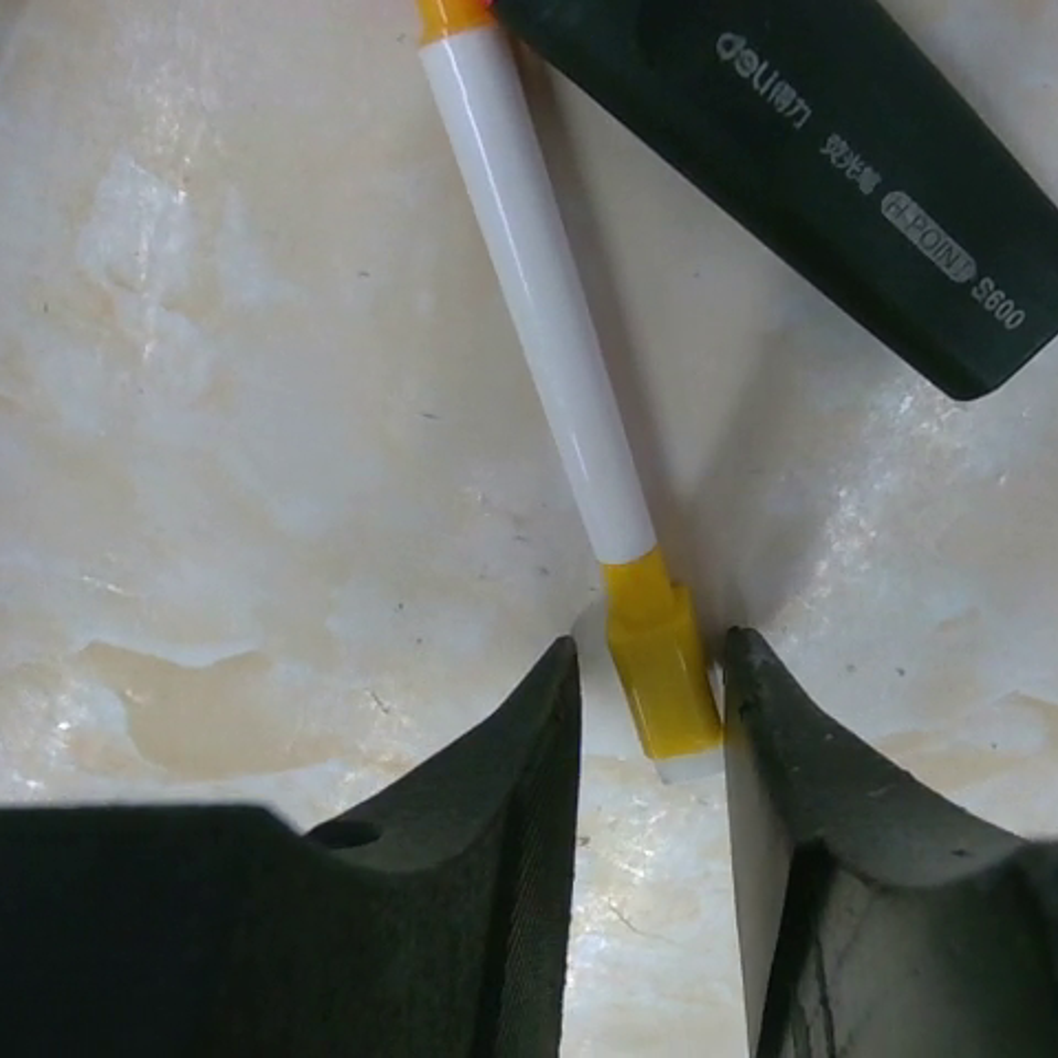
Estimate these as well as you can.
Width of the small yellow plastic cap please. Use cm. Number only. 1.3
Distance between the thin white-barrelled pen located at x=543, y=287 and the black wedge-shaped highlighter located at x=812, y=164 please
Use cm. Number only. 3.5
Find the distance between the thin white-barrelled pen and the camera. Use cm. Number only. 11.6
